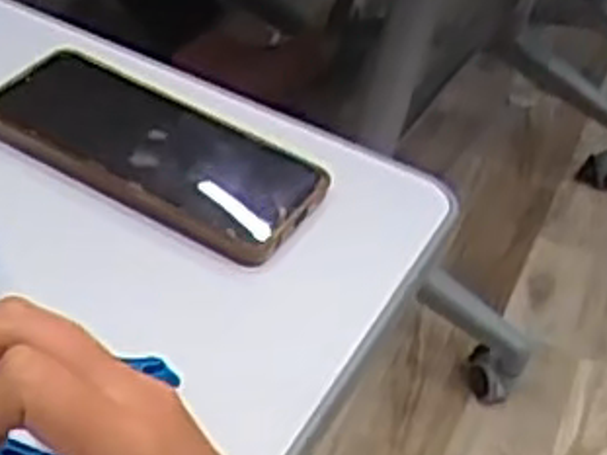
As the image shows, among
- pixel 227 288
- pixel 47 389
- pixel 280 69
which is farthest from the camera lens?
pixel 280 69

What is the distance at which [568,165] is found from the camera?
153.2 cm

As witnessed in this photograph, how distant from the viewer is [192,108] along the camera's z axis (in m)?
0.552

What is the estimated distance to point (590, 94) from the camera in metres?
1.592

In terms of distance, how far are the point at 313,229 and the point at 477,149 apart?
1.031 meters

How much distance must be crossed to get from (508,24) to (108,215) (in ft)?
3.206

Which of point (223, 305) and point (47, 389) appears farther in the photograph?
point (223, 305)

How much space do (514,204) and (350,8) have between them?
0.339m

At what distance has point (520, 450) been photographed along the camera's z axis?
49.10 inches

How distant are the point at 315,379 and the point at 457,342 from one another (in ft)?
2.308

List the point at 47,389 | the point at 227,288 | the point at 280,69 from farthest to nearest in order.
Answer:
the point at 280,69
the point at 227,288
the point at 47,389

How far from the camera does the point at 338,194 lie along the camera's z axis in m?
0.507

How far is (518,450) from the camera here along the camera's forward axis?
1.246m

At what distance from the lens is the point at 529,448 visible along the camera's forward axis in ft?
4.122

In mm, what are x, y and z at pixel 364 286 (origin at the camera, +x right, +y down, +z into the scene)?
(27, 27, 522)

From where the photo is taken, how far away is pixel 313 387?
548 millimetres

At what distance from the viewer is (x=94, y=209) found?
49.3 cm

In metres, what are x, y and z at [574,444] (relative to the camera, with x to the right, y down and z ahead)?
(0.277, 0.226, 1.215)

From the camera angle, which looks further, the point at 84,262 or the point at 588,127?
the point at 588,127

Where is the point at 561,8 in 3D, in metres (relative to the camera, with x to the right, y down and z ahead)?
(0.317, -0.272, 1.511)

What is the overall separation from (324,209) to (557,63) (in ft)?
3.680

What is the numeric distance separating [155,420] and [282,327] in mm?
218

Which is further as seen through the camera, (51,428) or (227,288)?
(227,288)
